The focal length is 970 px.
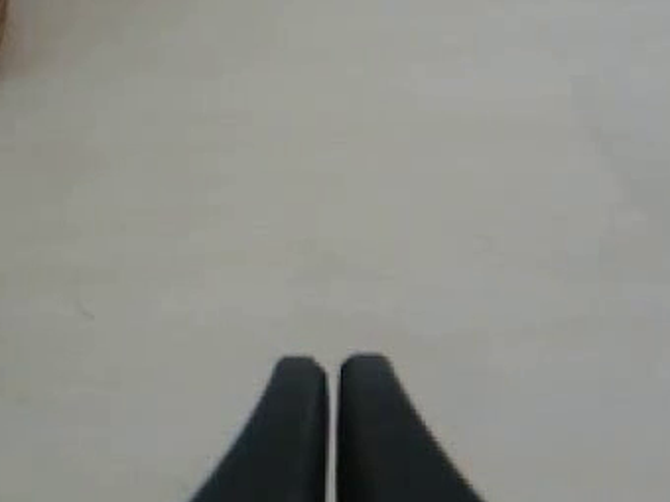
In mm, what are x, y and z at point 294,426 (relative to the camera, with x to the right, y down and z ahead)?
(-4, 17, 97)

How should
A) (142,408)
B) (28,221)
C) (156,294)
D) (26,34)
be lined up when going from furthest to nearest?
1. (26,34)
2. (28,221)
3. (156,294)
4. (142,408)

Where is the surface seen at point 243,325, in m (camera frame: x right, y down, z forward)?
(-0.035, 0.028, 0.373)

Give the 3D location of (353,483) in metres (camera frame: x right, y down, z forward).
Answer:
(0.002, 0.021, 0.091)

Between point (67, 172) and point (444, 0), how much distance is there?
24.1 centimetres

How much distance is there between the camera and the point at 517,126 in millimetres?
455

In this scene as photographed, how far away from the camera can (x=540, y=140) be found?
1.460ft

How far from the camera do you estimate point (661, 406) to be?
0.330 meters

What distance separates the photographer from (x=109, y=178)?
0.449m

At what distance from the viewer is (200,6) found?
0.575 metres

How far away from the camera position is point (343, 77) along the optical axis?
0.501m

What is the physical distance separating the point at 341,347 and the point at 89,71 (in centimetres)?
25.2

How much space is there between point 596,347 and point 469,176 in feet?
0.359

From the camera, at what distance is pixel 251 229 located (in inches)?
16.34

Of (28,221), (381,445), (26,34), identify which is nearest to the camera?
(381,445)

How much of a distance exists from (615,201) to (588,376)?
9.8 cm

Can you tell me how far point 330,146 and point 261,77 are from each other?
75 mm

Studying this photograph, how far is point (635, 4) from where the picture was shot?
535 millimetres

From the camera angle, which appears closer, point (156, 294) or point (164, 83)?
point (156, 294)

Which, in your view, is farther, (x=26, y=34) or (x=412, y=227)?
(x=26, y=34)

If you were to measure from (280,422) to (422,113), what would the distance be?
386 mm

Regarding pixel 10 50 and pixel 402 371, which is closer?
pixel 402 371

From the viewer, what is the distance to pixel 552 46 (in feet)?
1.664
